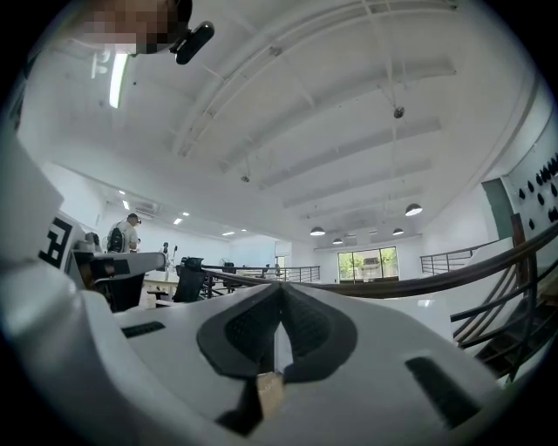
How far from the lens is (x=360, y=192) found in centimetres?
422.5

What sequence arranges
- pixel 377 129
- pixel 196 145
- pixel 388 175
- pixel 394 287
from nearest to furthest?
pixel 394 287 < pixel 377 129 < pixel 196 145 < pixel 388 175

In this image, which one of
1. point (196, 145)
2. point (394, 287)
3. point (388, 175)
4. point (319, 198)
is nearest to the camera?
point (394, 287)

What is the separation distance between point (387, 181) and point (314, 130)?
3.062 metres

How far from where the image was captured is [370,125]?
203.8 cm

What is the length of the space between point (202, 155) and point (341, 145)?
337.1 centimetres

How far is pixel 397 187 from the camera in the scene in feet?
11.930

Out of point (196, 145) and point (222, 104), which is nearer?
point (222, 104)

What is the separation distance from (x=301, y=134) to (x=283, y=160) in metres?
0.896

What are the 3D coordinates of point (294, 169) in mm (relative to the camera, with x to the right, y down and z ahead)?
(422, -1429, 3587)

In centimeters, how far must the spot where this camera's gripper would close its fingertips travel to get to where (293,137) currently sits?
307.7

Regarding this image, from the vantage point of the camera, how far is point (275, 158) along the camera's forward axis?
3.166m

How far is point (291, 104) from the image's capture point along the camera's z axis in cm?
183.1

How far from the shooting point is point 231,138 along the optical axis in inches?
98.19

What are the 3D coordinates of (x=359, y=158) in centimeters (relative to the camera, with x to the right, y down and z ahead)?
(210.2, -161.4, 295.0)

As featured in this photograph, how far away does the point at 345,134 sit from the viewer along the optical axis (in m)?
2.377

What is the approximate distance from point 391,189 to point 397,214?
2116 millimetres

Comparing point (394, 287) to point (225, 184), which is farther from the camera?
point (225, 184)

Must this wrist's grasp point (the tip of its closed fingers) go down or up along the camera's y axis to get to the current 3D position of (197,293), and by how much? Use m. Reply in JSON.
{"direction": "down", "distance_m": 0.801}

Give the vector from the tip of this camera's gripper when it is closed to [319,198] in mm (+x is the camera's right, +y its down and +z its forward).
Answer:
(1485, -842, 4584)

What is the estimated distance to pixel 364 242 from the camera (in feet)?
17.868

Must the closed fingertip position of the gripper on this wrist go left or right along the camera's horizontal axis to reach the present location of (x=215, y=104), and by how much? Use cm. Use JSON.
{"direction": "left", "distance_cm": 105.0}

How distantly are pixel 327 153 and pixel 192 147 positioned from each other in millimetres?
3178

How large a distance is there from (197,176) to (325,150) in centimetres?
346.8

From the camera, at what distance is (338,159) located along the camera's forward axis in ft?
10.149

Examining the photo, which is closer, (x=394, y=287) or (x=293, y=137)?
(x=394, y=287)

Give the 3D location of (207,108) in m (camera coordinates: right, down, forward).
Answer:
(-1.137, -1.771, 1.561)
